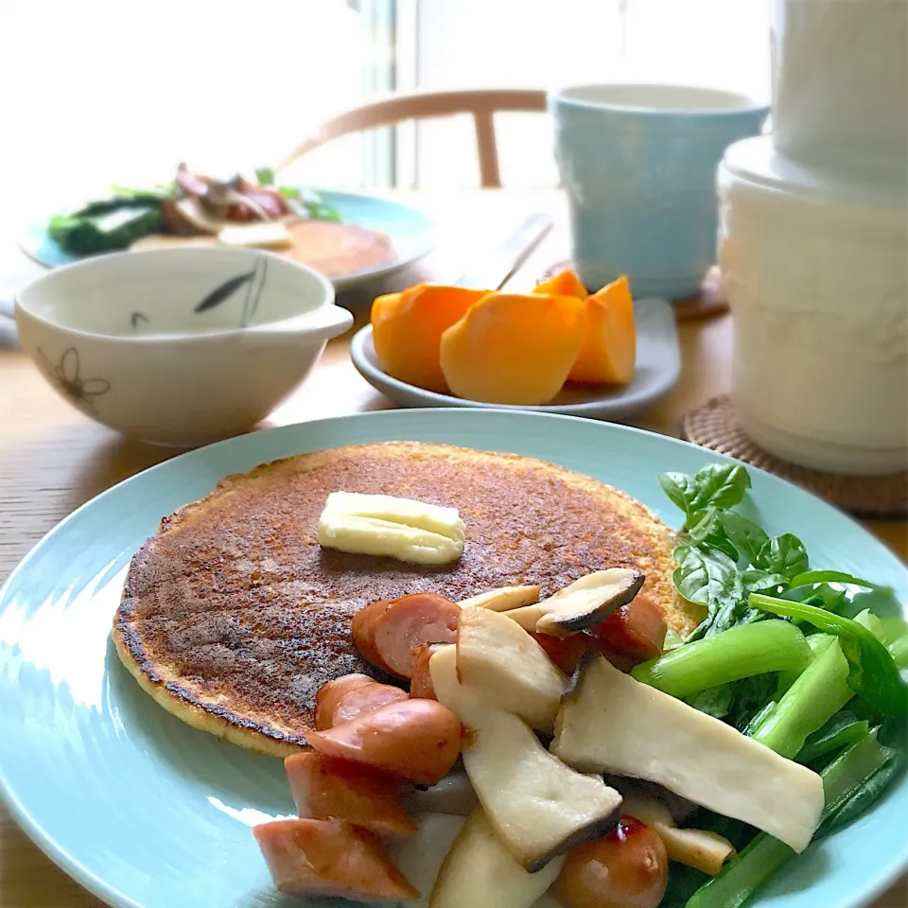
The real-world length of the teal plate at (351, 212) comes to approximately 21.9 cm.
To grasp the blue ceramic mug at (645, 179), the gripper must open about 9.8 cm.
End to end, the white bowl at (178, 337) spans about 12.8 cm.
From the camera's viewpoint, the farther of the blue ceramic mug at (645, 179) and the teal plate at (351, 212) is the teal plate.
